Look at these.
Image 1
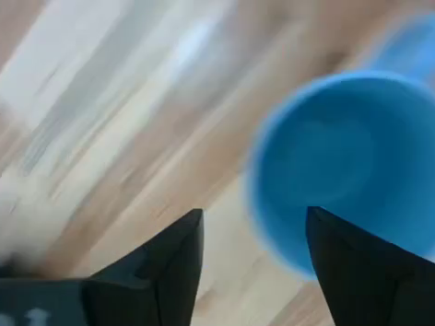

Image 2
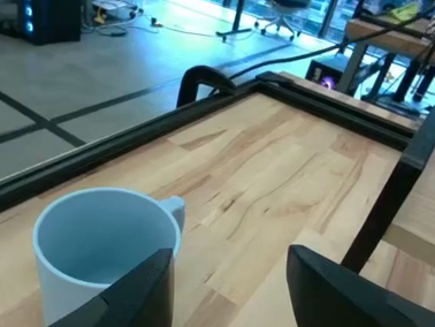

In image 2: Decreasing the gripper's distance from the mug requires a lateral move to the left.
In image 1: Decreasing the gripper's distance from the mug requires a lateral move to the right.
